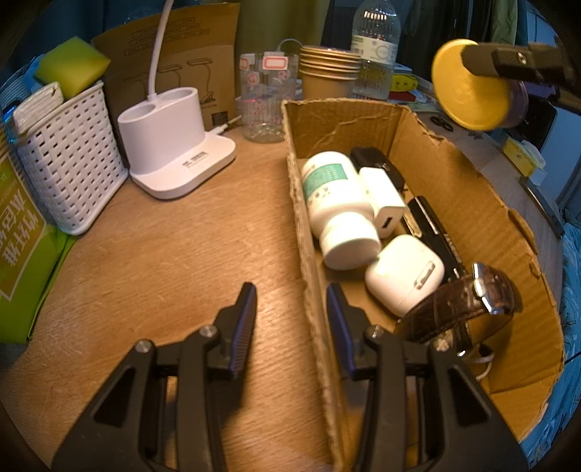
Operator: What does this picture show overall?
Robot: Black gripper fingers are near an open brown container of small items on a wooden-looking table, with a white basket, a white device and other household items around it.
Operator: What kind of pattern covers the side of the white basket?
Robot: Rows of small holes
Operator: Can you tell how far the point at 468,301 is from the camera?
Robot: 6.6 cm
